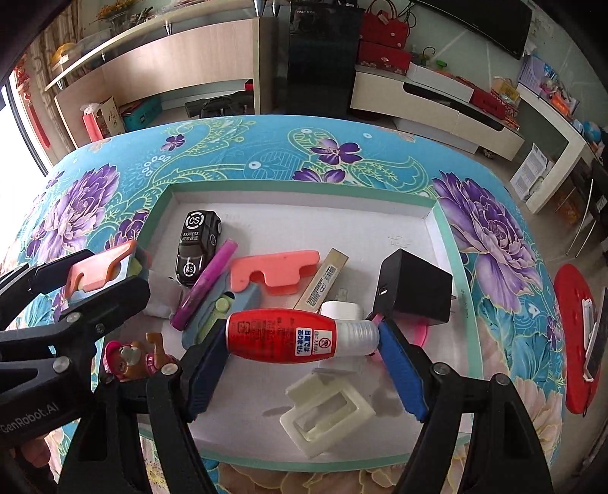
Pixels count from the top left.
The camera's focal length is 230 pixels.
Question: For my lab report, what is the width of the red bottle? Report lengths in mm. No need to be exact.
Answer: 26 mm

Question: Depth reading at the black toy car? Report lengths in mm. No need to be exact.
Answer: 175 mm

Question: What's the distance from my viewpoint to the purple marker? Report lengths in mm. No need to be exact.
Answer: 167 mm

